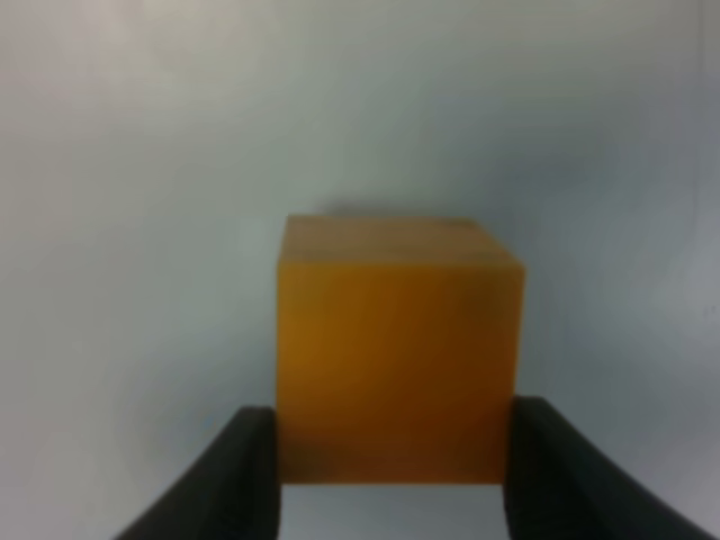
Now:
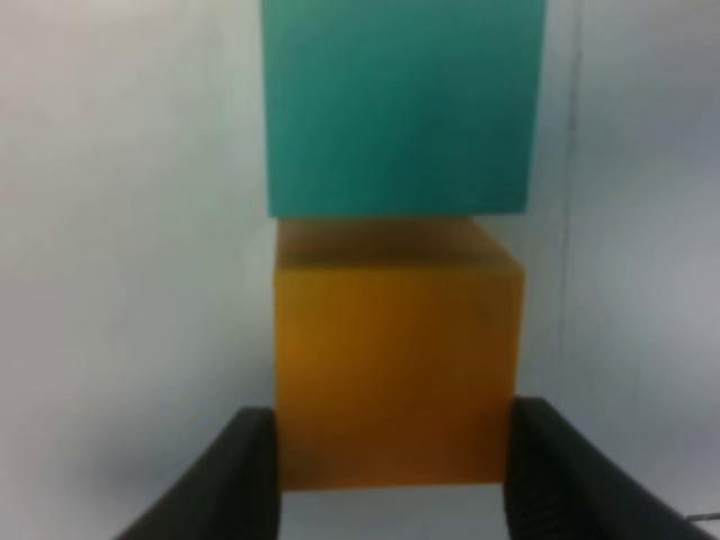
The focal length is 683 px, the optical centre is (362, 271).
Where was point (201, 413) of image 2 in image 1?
[365, 183]
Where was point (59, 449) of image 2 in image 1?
[247, 215]
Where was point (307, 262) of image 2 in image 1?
moved
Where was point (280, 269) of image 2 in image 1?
moved
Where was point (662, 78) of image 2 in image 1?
out of view
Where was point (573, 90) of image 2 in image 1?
out of view
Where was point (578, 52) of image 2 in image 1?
out of view
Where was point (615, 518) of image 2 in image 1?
on the gripper
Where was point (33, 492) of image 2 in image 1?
[224, 255]
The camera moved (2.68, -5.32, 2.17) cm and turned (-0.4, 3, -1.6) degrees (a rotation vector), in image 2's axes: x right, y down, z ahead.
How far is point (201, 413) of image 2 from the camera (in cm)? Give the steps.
Match in image 1: (365, 183)
Lens distortion: small
Without the rotation = (365, 183) rotated by (0.4, -3, 1.6) degrees = (332, 178)
Parallax in y = 178 - 413 = -235 px
Pixels from centre = 178 - 271 = -93 px
Depth = (focal length · move down - pixels from centre · move ahead) / parallax = (683 · (-5.32) - (-93) · 2.17) / (-235) = (-3633.56 - (-201.81)) / (-235) = -3431.75 / (-235) = 14.6 cm
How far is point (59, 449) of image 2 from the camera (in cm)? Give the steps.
Match in image 1: (247, 215)
Lens distortion: small
Without the rotation = (247, 215) rotated by (0.4, -3, 1.6) degrees = (211, 206)
Parallax in y = 206 - 449 = -243 px
Pixels from centre = 206 - 271 = -65 px
Depth = (focal length · move down - pixels from centre · move ahead) / parallax = (683 · (-5.32) - (-65) · 2.17) / (-243) = (-3633.56 - (-141.05)) / (-243) = -3492.51 / (-243) = 14.4 cm
